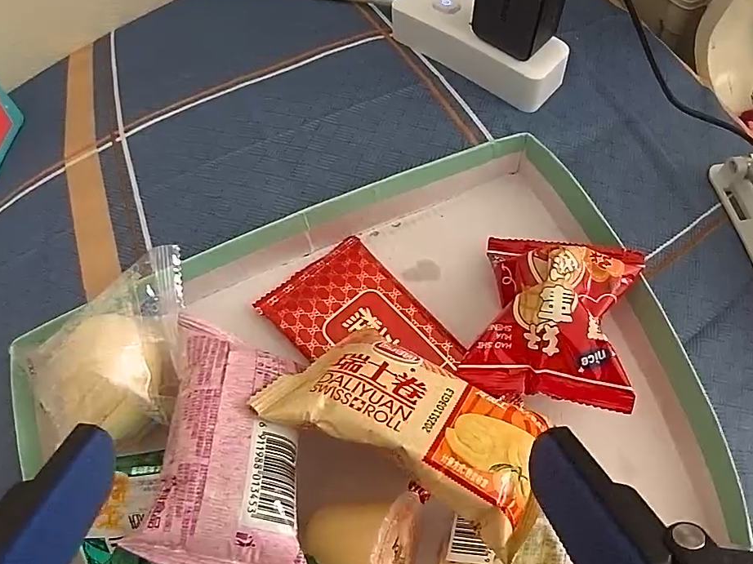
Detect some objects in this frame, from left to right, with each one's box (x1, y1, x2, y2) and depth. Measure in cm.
1. gold snack package: [251, 331, 549, 564], 14.9 cm
2. red candy package: [253, 236, 465, 372], 23.1 cm
3. red candy package: [458, 238, 644, 413], 17.2 cm

